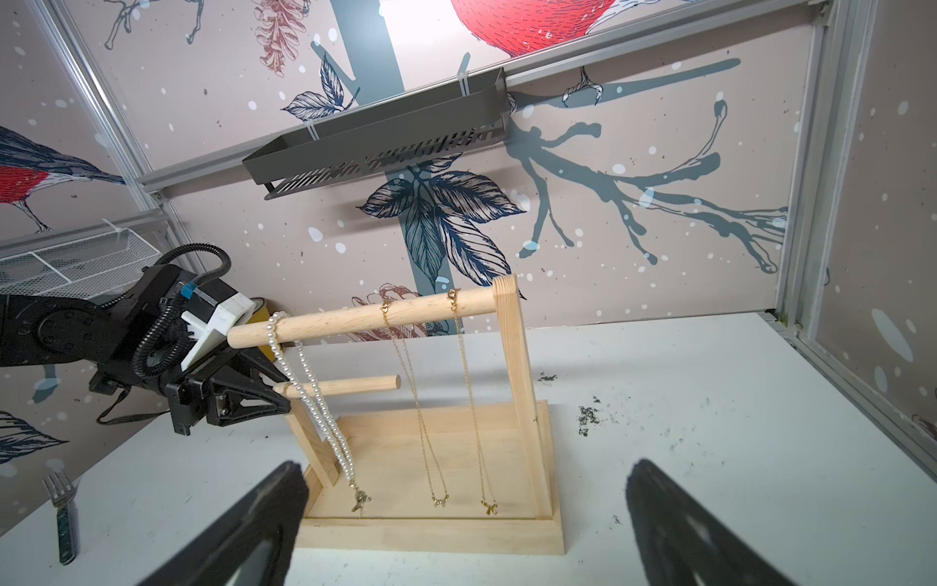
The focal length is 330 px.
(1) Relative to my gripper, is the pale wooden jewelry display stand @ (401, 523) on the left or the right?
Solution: Left.
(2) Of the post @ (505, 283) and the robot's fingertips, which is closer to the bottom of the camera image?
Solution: The robot's fingertips.
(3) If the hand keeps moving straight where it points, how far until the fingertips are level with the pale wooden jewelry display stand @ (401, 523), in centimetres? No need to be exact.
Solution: 14 centimetres.
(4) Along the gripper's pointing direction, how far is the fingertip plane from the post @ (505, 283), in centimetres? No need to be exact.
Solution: 14 centimetres.
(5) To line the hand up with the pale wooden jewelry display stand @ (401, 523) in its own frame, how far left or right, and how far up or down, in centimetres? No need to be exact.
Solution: 7 centimetres to the left, 26 centimetres down.
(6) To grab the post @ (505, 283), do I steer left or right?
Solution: Right.
